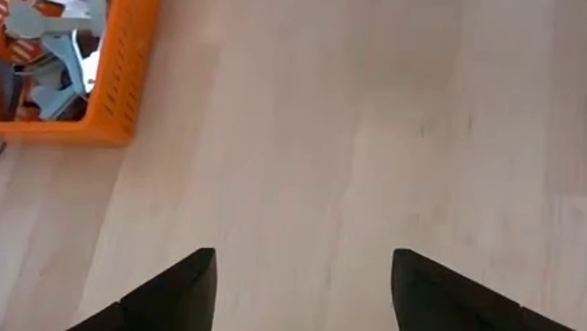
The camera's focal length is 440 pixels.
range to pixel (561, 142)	9.3in
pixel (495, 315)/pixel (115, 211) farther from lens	pixel (115, 211)
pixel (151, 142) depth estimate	10.8in
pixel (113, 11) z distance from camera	9.6in
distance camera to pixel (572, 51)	9.9in
